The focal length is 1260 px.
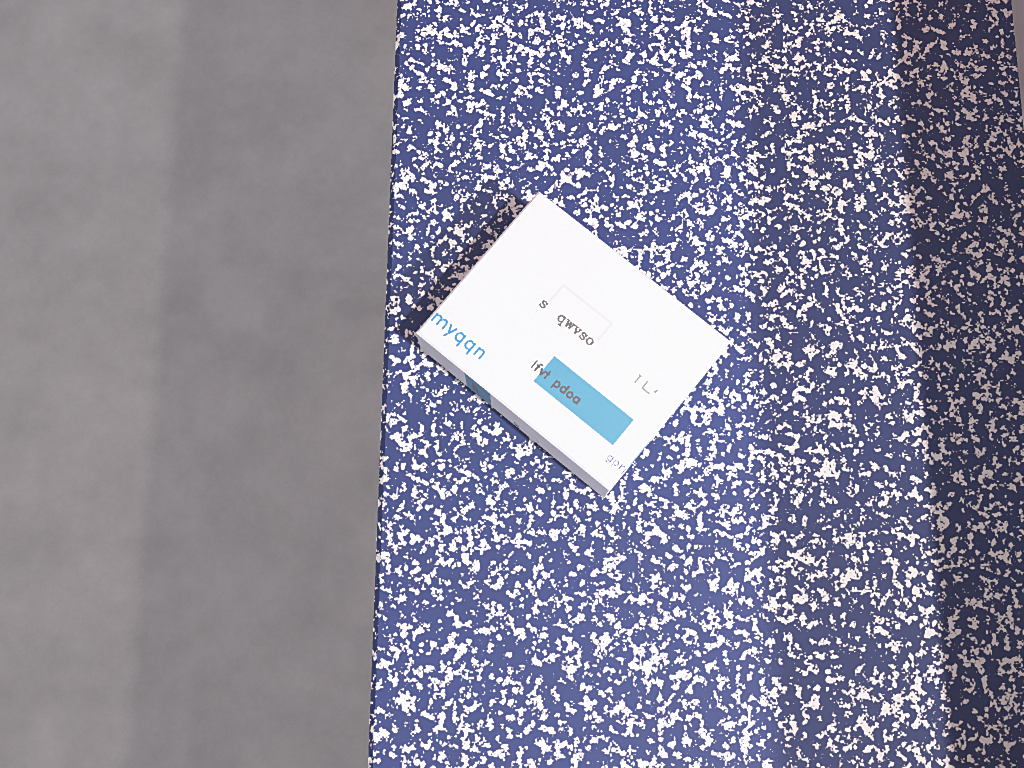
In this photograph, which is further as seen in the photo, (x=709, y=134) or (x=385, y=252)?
(x=385, y=252)

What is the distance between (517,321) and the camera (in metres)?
0.447

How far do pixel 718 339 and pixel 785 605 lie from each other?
0.099m

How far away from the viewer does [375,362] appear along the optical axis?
3.821 ft

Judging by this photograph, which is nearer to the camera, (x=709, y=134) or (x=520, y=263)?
(x=520, y=263)

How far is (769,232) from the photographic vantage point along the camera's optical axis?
0.481m

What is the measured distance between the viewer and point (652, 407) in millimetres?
441

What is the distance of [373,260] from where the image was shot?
118.4 centimetres

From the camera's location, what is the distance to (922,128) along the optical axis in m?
0.489

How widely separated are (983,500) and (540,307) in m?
0.177

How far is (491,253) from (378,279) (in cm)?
74.0

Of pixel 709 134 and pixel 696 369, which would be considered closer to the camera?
pixel 696 369

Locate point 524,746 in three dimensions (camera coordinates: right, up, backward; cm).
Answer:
(0.4, -12.8, -44.3)

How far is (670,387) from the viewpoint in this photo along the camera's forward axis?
44.2 centimetres

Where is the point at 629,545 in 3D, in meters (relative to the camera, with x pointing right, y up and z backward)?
(0.043, -0.059, -0.457)

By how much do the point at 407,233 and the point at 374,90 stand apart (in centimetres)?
77.8

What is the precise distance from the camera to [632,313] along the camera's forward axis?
0.447 metres
